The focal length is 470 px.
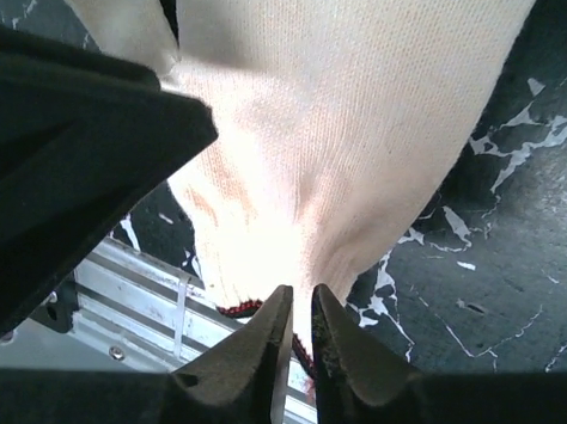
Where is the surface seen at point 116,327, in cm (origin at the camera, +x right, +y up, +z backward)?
(-9.4, -6.6, -26.7)

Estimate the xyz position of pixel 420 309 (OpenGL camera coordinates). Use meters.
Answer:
(0.052, -0.037, -0.173)

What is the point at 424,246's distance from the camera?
0.159 m

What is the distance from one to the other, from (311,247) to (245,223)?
0.029 m

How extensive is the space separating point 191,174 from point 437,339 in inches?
4.39

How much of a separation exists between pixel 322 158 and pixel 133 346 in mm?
180

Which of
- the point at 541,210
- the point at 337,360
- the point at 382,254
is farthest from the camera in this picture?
the point at 382,254

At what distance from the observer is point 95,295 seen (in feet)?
0.858

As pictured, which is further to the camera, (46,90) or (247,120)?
(247,120)

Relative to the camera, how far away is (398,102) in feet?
0.432

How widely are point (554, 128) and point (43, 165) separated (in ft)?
0.415

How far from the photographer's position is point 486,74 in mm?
121

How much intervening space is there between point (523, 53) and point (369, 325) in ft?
0.377

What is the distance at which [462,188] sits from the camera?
14.3 centimetres

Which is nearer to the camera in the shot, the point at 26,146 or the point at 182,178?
the point at 26,146

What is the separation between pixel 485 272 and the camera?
154mm

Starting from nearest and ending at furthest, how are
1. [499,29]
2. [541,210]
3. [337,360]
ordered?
[337,360], [499,29], [541,210]

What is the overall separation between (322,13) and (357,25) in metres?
0.010

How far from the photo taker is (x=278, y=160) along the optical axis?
155mm

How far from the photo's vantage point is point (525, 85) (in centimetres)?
12.1

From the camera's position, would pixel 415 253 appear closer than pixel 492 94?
No

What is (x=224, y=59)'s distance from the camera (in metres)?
0.147

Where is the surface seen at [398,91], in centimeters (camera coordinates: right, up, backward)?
(3.2, 3.3, -13.0)
